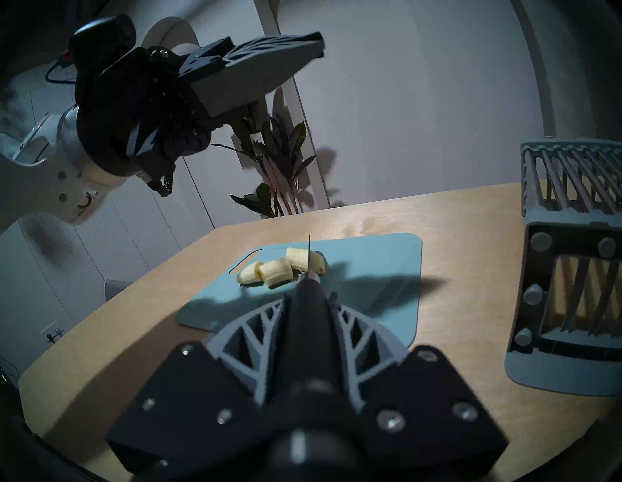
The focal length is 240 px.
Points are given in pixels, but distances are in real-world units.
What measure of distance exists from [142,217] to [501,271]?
268.2 centimetres

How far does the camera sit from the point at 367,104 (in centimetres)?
135.2

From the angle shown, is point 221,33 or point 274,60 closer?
point 274,60

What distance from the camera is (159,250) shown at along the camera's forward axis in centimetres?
230.9

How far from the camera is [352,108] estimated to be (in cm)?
139.7

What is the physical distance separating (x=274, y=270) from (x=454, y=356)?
183mm

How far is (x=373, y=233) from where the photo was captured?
1.090 ft

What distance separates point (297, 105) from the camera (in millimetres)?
1459

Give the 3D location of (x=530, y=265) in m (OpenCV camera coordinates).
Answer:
(0.107, 0.012, 0.098)

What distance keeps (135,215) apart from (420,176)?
245.9 cm

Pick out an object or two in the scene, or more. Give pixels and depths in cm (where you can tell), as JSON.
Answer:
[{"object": "banana", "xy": [281, 267], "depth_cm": 26.0}, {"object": "cutting board", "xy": [381, 269], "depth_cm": 25.0}, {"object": "knife", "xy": [308, 258]}]

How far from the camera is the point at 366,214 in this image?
406mm

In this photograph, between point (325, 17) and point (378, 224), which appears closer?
point (378, 224)

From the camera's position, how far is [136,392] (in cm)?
18.7

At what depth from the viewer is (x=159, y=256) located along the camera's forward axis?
230.4 cm

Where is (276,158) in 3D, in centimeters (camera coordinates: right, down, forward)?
(-18.9, -50.1, 141.4)

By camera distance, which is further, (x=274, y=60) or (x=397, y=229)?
(x=397, y=229)

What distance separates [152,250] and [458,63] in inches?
109.11
